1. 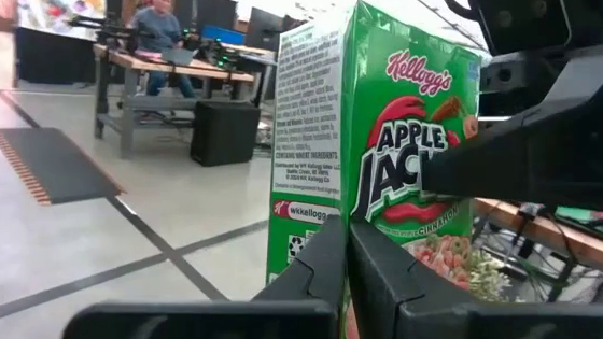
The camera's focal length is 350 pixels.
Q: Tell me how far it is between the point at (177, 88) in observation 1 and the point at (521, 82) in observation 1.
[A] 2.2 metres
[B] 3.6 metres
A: [B]
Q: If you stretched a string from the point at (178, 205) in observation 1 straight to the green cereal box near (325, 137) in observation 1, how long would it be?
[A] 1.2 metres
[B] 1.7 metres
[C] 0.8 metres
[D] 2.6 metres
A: [D]
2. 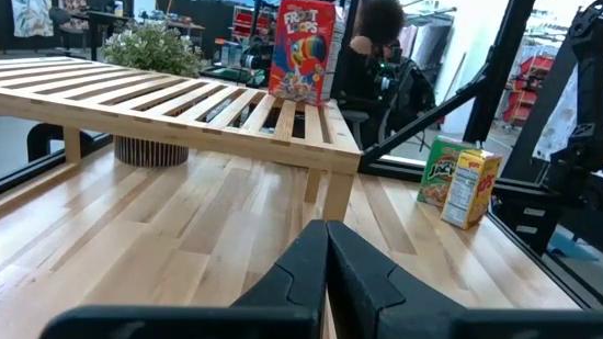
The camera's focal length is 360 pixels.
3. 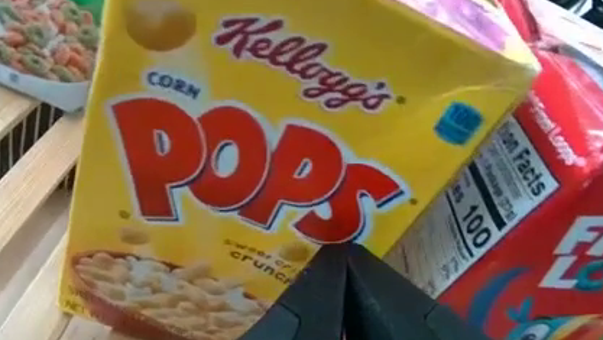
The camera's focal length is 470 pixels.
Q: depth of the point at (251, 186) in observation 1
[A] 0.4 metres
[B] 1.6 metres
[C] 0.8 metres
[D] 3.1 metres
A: [D]
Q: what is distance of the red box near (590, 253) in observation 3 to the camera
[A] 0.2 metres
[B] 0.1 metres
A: [B]
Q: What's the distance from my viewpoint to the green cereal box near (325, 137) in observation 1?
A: 0.1 metres
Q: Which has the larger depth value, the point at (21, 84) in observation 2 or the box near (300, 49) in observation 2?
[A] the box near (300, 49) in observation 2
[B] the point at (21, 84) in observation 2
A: [A]
